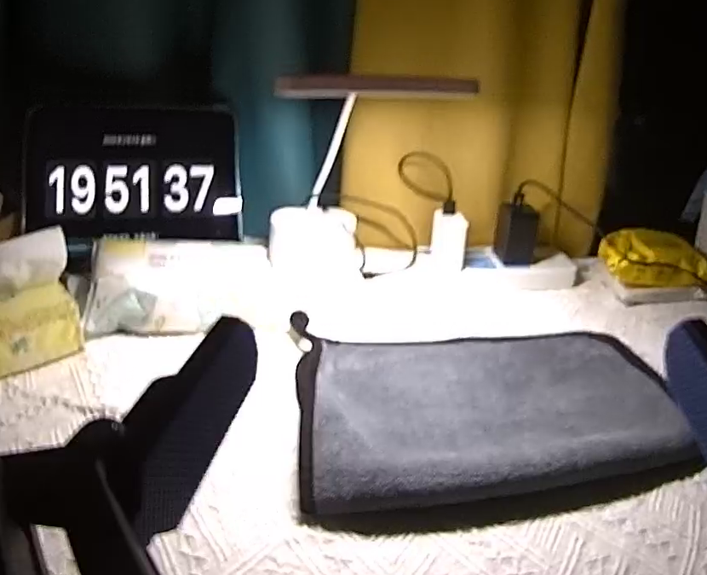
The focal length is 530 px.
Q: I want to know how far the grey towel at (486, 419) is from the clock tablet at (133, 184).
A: 42.2 cm
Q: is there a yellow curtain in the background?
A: yes, there is
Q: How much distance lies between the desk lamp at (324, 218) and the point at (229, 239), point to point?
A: 10.9 cm
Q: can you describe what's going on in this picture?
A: a gripper is reaching over a table with a folded grey towel on a white textured cloth. behind it are a screen showing the time, a lamp, some plugged-in chargers and a few soft packs. teal and yellow curtains hang at the back.
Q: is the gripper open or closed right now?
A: the gripper is open.
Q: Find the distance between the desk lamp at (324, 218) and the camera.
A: 56.3 cm
